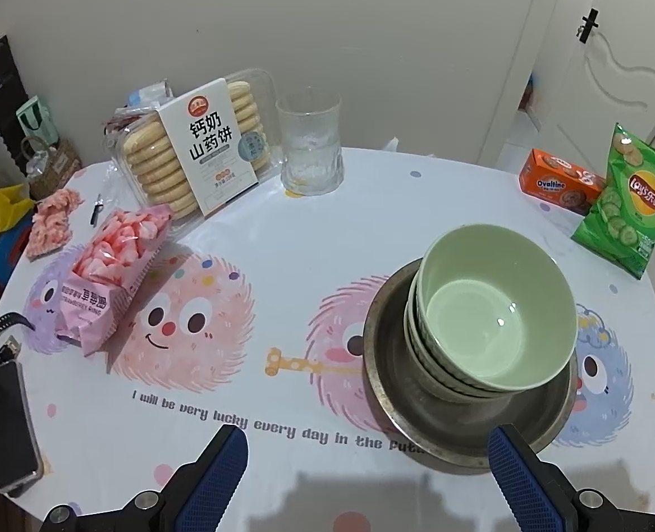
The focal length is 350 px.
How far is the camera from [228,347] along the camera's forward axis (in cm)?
30.8

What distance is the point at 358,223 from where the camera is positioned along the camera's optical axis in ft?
1.295

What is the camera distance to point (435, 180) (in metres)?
0.442

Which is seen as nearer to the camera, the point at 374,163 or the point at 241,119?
the point at 241,119

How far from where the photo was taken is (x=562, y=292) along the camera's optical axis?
0.204m

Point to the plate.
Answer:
(394, 390)

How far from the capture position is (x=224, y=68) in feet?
2.989

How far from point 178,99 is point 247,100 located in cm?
9.2

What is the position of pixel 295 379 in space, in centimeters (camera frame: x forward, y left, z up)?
(28.7, 2.9, -9.7)

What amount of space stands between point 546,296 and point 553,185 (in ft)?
0.916

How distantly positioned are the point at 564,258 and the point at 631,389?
0.604 feet

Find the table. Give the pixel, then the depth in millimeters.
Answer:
(310, 255), 367 millimeters

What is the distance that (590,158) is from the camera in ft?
4.101

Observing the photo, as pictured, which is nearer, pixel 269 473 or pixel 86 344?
pixel 269 473

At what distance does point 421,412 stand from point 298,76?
0.980m

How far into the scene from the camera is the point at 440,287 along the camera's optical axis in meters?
0.251

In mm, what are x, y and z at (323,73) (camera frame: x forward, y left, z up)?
(913, 29, 576)

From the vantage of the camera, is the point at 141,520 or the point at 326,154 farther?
the point at 326,154

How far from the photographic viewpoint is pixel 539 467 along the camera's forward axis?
0.067 m
